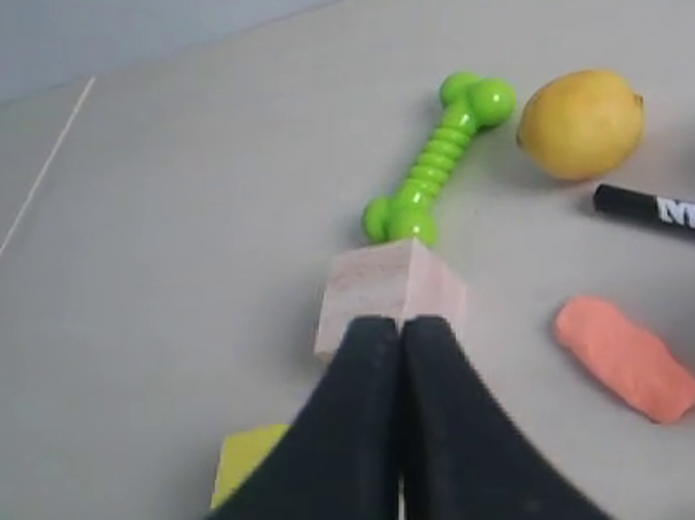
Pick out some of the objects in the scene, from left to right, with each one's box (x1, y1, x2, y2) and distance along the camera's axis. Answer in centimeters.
1. pink block: [315, 239, 466, 361]; 46.2 cm
2. green bone toy: [362, 71, 516, 246]; 56.4 cm
3. yellow lemon: [516, 69, 645, 180]; 46.1 cm

